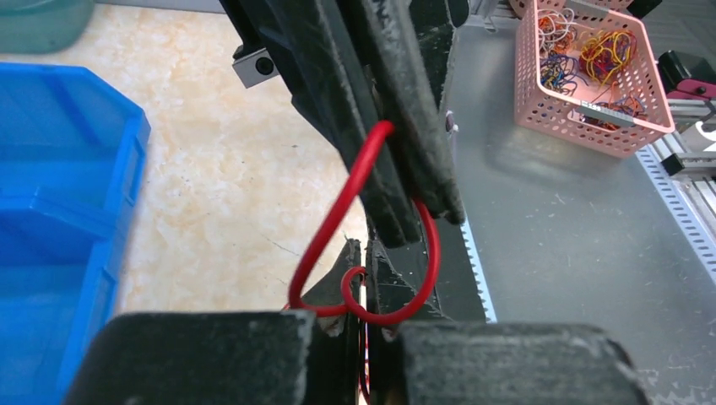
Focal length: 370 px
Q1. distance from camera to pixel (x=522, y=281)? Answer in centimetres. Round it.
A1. Estimated at 45 centimetres.

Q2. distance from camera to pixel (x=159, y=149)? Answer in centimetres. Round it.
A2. Estimated at 46 centimetres.

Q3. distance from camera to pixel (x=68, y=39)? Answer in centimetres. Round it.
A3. Estimated at 50 centimetres.

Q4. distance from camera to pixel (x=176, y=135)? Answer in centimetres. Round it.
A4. Estimated at 47 centimetres.

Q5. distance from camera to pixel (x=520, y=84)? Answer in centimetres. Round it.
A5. Estimated at 60 centimetres.

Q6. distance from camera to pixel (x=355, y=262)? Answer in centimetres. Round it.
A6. Estimated at 12 centimetres.

